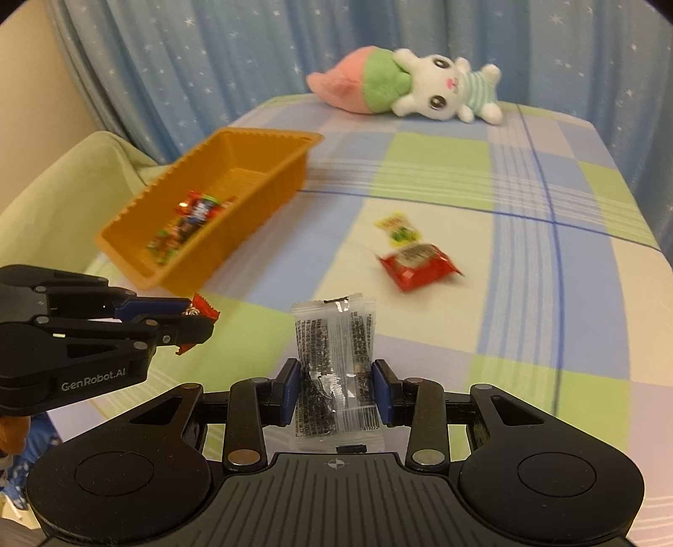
Estimate the distance between the camera and the point at column 478, row 113.
A: 89.1cm
B: 43.9cm
B
How far is the point at column 405, row 293 from where the picture was taken?
A: 26.6cm
B: 13.3cm
A
Tell me the distance between the camera and the point at column 356, row 269.
A: 14.1cm
B: 29.5cm
B
Which is farther away in this picture, the point at column 308, row 35 or the point at column 481, row 519?
A: the point at column 481, row 519
B: the point at column 308, row 35
B
